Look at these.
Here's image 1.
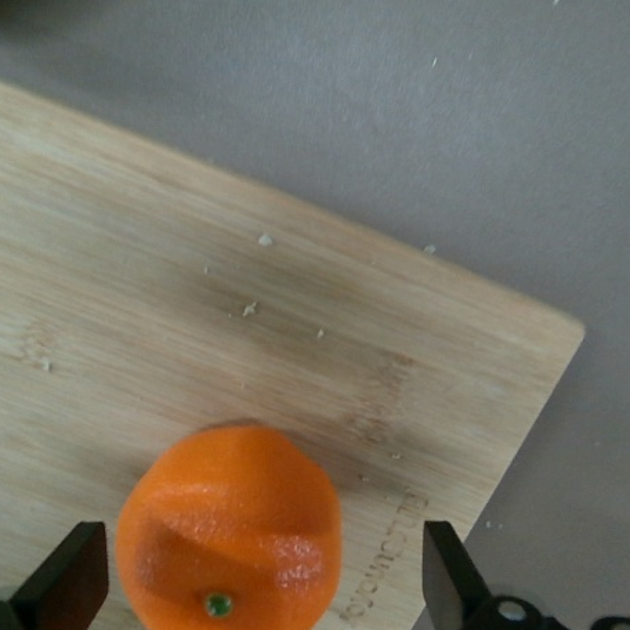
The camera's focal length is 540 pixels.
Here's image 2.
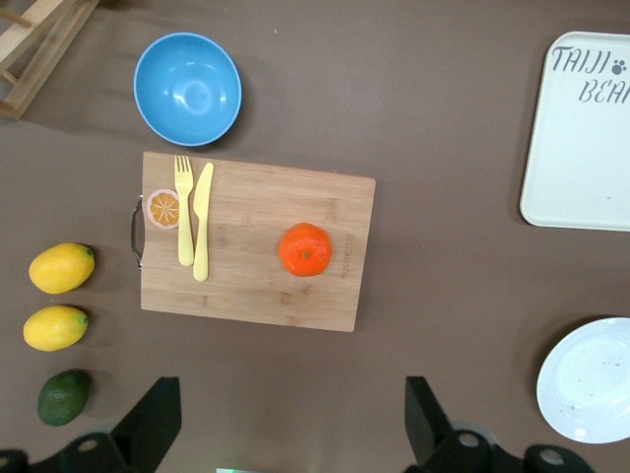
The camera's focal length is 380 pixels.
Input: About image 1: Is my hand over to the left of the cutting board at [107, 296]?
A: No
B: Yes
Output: A
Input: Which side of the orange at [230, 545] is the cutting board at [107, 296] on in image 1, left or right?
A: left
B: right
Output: A
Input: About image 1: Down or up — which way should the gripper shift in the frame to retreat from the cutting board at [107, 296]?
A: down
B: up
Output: A
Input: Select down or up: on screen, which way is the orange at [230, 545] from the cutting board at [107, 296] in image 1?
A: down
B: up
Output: A
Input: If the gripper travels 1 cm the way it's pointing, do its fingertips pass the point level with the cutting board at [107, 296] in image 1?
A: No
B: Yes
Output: A
